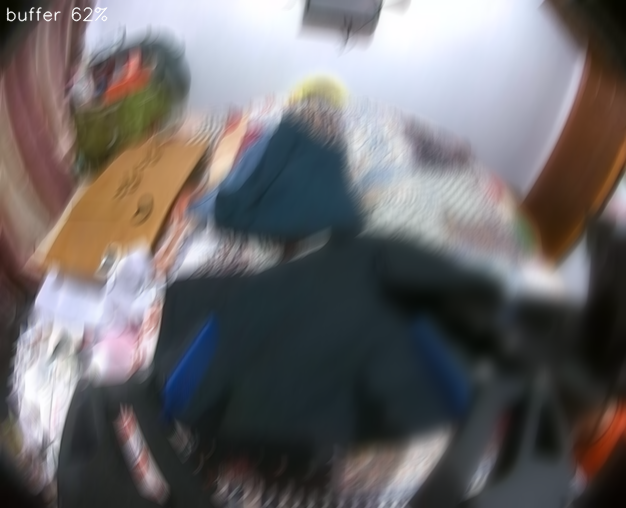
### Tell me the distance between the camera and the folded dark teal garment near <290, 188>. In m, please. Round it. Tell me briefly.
Roughly 0.43 m.

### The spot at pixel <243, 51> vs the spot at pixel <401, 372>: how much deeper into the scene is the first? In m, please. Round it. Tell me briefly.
The gap is 0.83 m.

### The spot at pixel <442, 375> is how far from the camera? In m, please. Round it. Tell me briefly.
I'd estimate 0.07 m.

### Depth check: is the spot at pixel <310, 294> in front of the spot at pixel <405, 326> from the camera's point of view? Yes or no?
No

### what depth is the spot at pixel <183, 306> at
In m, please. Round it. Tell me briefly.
The spot at pixel <183, 306> sits about 0.25 m away.

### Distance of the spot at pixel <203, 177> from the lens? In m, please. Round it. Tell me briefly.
I'd estimate 0.62 m.

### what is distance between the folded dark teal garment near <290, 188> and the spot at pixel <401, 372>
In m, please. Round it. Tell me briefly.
About 0.36 m.

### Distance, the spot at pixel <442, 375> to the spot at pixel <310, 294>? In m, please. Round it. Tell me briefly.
I get 0.18 m.

